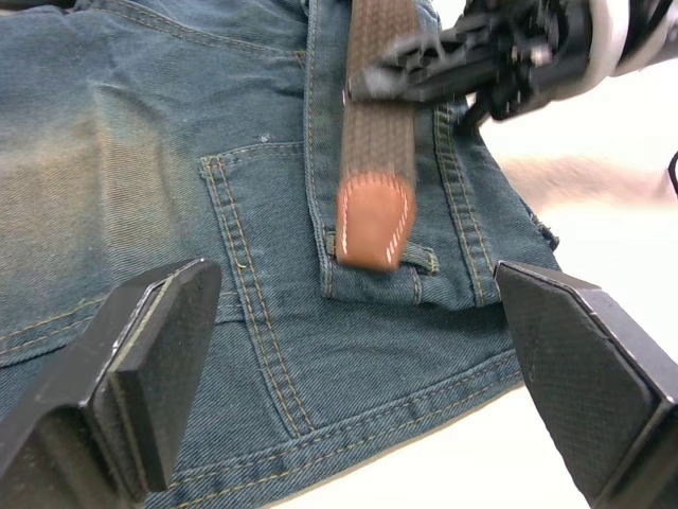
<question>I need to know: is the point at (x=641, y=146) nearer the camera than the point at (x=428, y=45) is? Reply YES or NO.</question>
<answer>NO</answer>
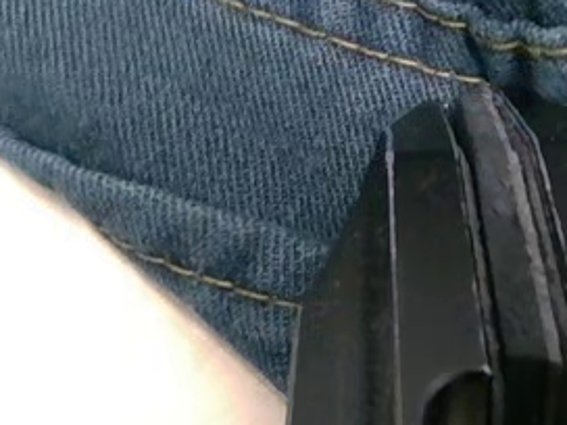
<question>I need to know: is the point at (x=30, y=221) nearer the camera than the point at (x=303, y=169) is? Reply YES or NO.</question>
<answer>NO</answer>
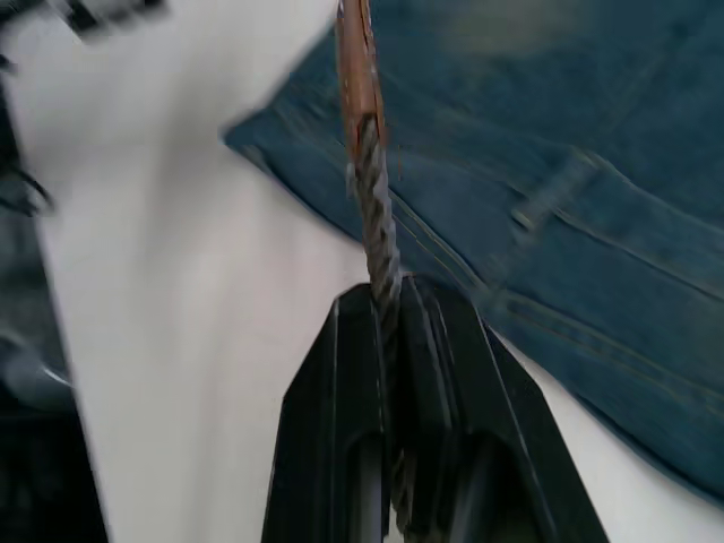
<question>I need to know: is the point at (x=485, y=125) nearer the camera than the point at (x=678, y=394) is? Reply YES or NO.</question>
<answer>NO</answer>
